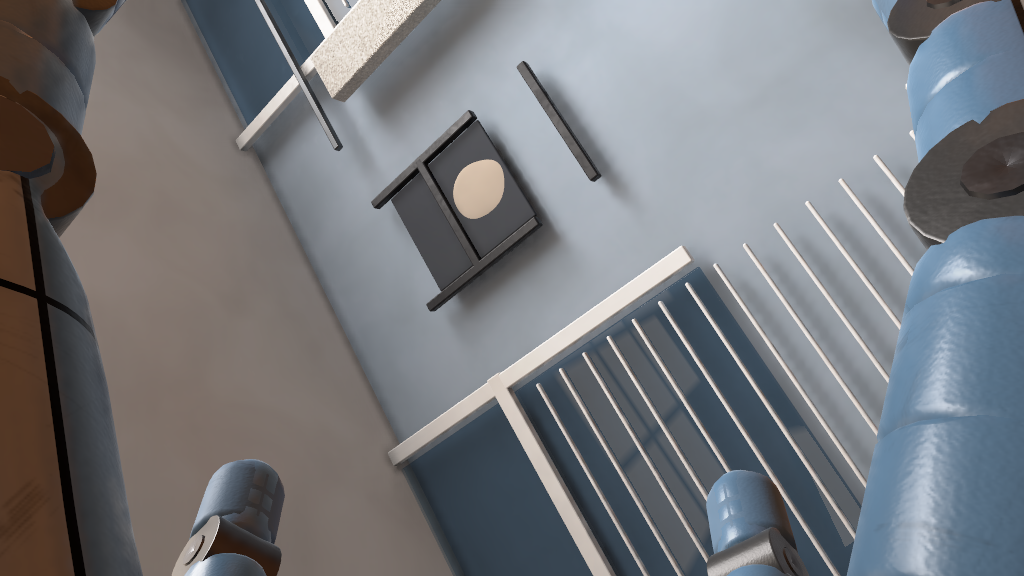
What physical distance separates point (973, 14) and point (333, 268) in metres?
2.49

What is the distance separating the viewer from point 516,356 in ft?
6.93

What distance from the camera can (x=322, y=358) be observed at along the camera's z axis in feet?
7.49

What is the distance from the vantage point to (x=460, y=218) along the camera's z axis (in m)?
2.14

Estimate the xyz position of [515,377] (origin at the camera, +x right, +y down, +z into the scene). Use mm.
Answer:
(10, 258, 2027)

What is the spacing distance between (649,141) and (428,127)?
74.9cm

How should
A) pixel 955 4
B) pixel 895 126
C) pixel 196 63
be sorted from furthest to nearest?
pixel 196 63 > pixel 895 126 > pixel 955 4

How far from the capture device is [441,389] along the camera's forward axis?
7.367ft

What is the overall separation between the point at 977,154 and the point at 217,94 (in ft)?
9.76

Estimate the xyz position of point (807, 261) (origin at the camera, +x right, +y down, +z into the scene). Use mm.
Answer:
(722, -65, 1715)

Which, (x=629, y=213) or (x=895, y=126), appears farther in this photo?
(x=629, y=213)

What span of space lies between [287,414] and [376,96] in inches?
42.88

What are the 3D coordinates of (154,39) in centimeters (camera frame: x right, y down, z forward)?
(-132.2, -91.9, 259.6)

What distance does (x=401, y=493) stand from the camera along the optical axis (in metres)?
2.20

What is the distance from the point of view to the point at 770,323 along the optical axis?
69.15 inches

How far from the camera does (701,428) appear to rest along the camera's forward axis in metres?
1.78

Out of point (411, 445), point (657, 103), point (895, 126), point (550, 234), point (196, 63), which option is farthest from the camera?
point (196, 63)

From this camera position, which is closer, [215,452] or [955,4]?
[955,4]

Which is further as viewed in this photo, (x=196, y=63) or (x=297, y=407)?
(x=196, y=63)

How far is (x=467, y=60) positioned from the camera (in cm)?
219.9

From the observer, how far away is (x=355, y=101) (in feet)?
7.95

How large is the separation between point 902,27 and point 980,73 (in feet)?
0.06

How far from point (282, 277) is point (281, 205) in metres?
0.36
